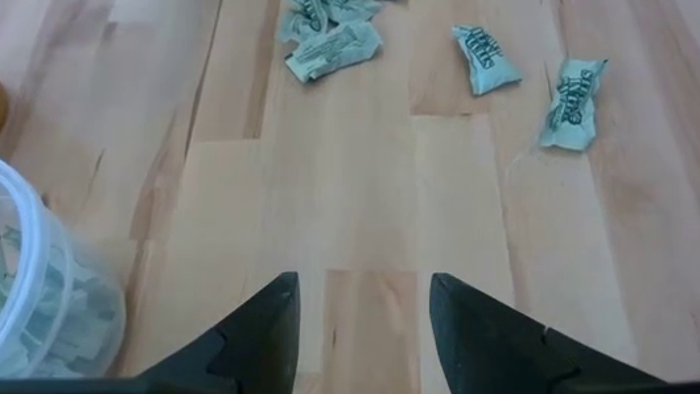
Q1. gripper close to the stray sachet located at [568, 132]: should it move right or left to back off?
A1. Left

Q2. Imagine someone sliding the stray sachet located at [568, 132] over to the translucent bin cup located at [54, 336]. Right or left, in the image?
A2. Left

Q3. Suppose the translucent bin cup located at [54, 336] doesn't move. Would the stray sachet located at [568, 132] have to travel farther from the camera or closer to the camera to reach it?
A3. Closer

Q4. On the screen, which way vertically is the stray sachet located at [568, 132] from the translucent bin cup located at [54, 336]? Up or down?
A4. Up

